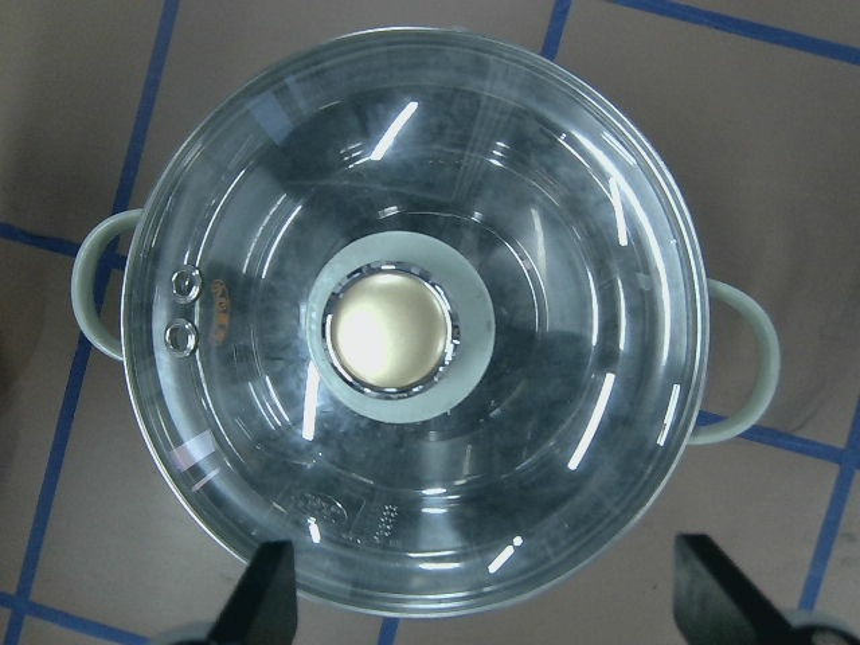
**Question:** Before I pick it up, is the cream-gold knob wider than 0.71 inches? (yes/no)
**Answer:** yes

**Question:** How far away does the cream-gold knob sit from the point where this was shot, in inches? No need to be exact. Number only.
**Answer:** 8

